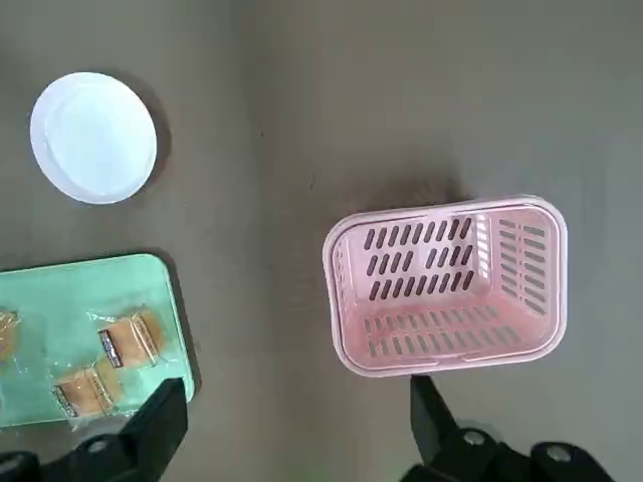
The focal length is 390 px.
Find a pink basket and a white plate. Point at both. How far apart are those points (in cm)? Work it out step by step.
Pink basket: at (449, 286), depth ≈ 60.1 cm
White plate: at (92, 126), depth ≈ 56.7 cm
Gap in the image plane ≈ 58.5 cm
Depth gap = 60.1 - 56.7 = 3.4 cm
Distance = √(gap in the image plane² + depth gap²) = √(58.5² + 3.4²) = 58.6 cm
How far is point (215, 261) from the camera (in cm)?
60.7
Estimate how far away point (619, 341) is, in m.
0.610
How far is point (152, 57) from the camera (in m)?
0.549
